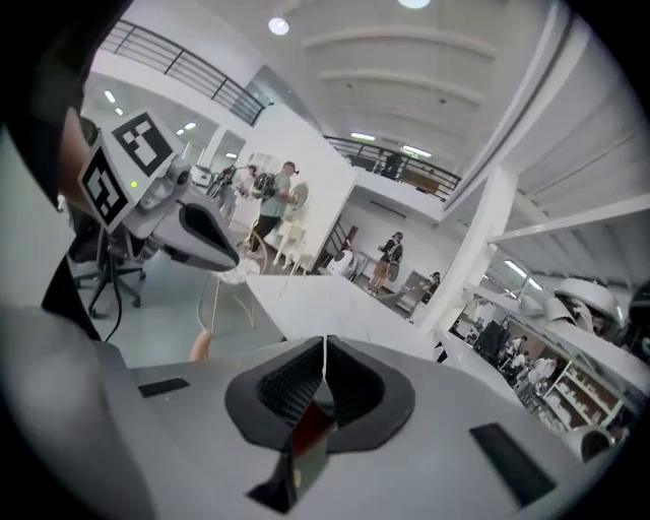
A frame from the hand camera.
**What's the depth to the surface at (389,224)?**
Maybe 4.42 m.

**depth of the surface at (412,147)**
Around 4.95 m.

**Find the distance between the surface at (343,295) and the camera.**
About 0.79 m from the camera.

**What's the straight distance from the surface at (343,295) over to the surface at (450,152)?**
7.21 m

